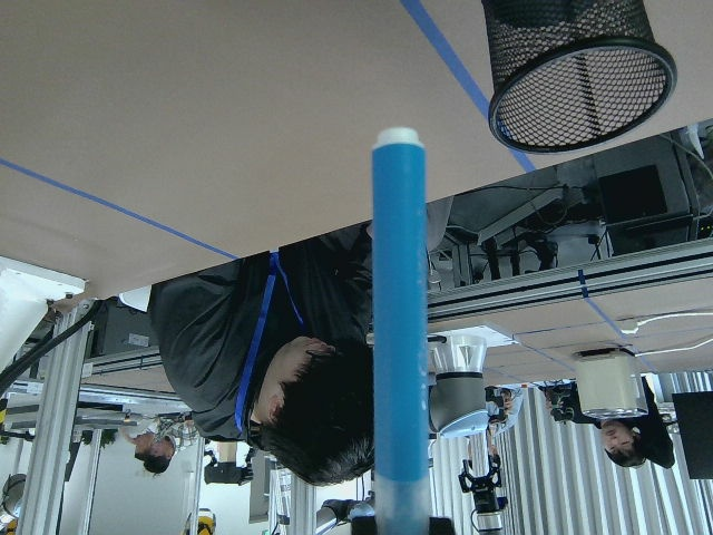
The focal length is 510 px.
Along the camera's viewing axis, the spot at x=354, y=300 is 115.3 centimeters out.
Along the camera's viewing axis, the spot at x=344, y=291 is 113.4 centimeters out.
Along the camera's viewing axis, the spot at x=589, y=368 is 153.1 centimeters out.
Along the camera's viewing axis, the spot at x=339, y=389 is 83.5 centimeters out.
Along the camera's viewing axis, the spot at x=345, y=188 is 54.1 centimeters out.
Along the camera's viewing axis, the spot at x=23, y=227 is 62.0 centimeters out.
